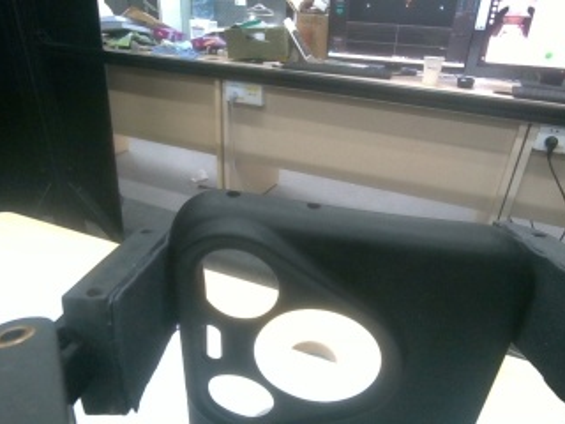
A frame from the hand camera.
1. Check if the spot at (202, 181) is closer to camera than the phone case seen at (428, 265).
No
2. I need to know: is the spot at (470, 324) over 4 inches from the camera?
No
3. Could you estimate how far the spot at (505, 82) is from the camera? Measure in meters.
~1.486 meters
